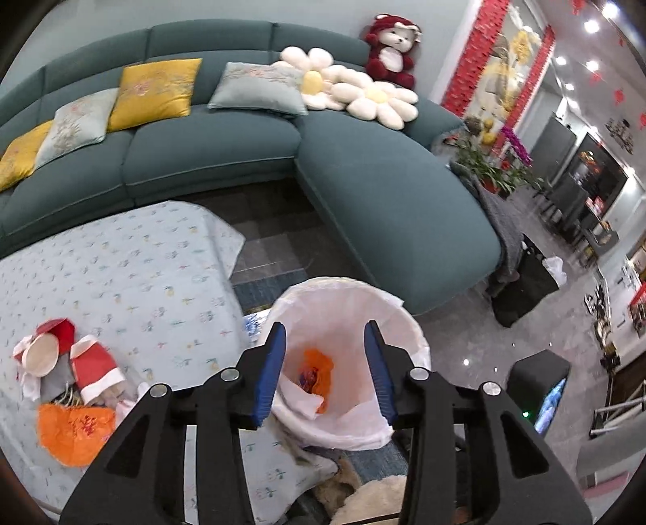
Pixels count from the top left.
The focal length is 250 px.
Q1. Estimate the camera's range to the point at (x=230, y=355). Round it.
A1. I'd say 29 cm.

Q2. Quick one: depth of the desk at pixel (x=133, y=275)? Round it.
A2. It's about 32 cm away.

Q3. closest to cam between the point at (x=169, y=411) and the point at (x=307, y=342)?
A3. That would be the point at (x=169, y=411).

Q4. How far is the point at (x=523, y=206) from me, looking through this camera? Round it.
A4. About 270 cm.

Q5. How far off is the point at (x=157, y=139) from whoever took this picture? Round it.
A5. It's roughly 68 cm from the lens.

Q6. How far away from the viewer does the point at (x=497, y=320) sit? Round it.
A6. Depth: 107 cm.

Q7. What depth would a depth sensor at the camera report for the point at (x=519, y=175)? Round it.
A7. I'd estimate 195 cm.

